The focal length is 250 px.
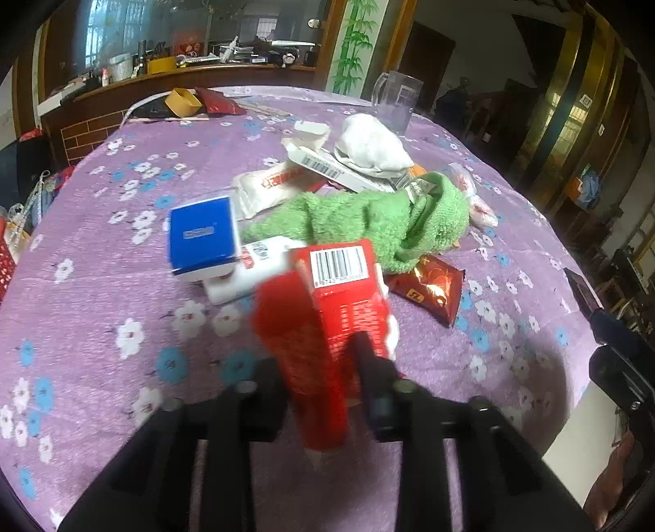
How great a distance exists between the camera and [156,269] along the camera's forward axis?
6.12 inches

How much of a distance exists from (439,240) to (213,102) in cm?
49.6

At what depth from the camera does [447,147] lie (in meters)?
0.534

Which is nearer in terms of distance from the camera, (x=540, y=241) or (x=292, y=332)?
(x=292, y=332)

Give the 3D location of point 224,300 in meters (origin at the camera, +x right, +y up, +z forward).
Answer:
(-0.063, -0.017, 0.148)

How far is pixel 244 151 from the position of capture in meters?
0.293

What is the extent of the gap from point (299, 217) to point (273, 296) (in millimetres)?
95

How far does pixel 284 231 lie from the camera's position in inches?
6.31

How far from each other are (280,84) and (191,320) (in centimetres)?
85.4

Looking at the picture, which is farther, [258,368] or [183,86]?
[183,86]

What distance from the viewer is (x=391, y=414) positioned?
68 millimetres

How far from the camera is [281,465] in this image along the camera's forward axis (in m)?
0.098

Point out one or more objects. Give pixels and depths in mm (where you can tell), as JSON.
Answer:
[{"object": "blue box", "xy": [201, 233], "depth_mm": 106}, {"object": "purple flowered tablecloth", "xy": [102, 286]}, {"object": "crushed red carton", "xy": [327, 303], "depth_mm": 118}, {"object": "red foil snack packet", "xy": [430, 286], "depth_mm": 169}, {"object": "green cloth", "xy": [368, 216], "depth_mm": 130}]

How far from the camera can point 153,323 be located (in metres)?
0.131

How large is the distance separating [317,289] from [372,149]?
0.446ft

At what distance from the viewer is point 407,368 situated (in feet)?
0.486

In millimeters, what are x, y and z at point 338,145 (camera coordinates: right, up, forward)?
(11, 109, 194)

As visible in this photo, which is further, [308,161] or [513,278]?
[513,278]
